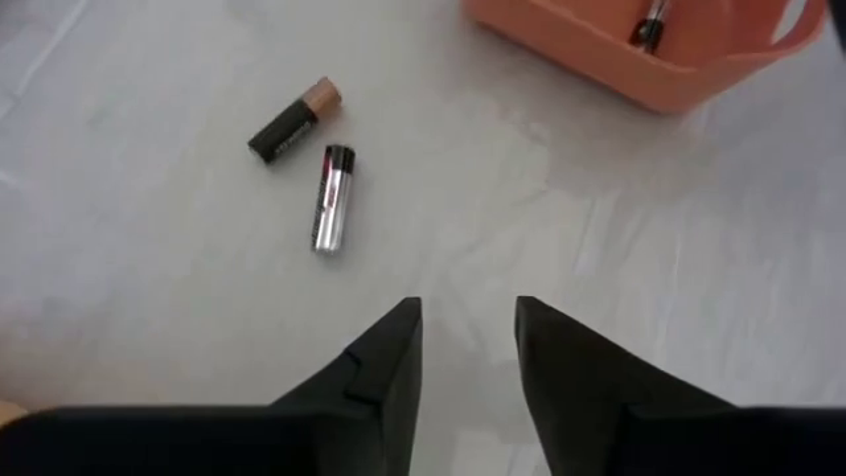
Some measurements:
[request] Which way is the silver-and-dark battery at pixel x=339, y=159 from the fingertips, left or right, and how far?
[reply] 4.9cm to the left
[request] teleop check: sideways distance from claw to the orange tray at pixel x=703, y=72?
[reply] 10.0cm to the right
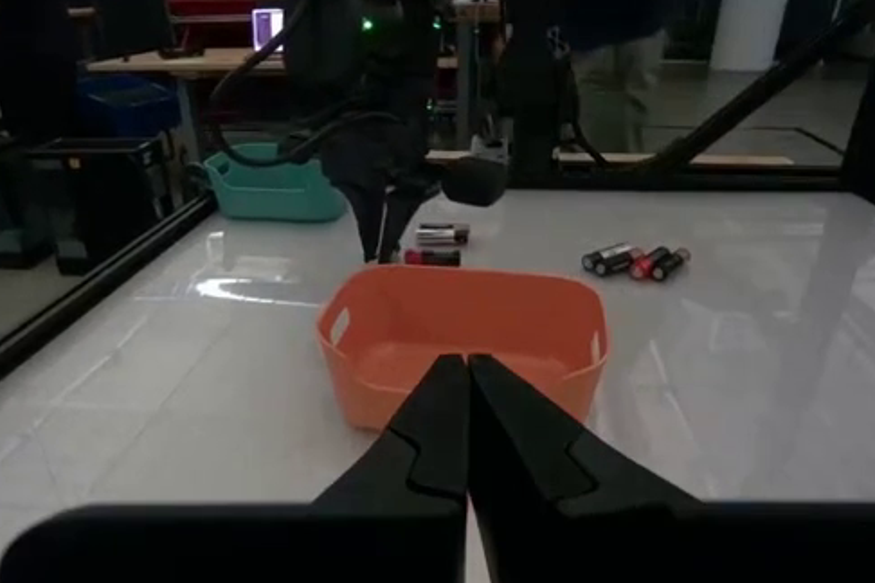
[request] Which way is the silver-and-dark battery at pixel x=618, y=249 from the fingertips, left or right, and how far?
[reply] 17.0cm to the right
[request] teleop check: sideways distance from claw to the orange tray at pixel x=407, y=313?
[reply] 1.2cm to the left
